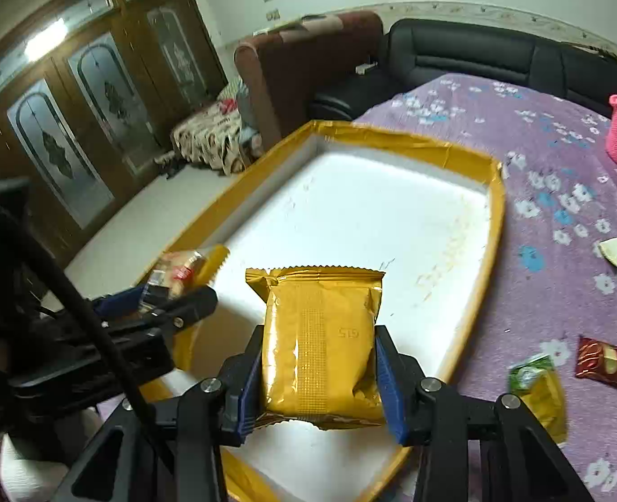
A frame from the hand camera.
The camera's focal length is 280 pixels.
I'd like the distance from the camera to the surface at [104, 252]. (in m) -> about 1.857 m
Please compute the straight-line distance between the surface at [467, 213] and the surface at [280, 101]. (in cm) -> about 116.0 cm
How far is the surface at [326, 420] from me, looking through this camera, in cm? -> about 8.6 cm
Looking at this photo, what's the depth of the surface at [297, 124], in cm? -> about 126.8 cm
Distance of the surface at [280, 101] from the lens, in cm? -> about 113.9 cm
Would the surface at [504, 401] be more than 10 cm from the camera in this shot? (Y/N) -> N
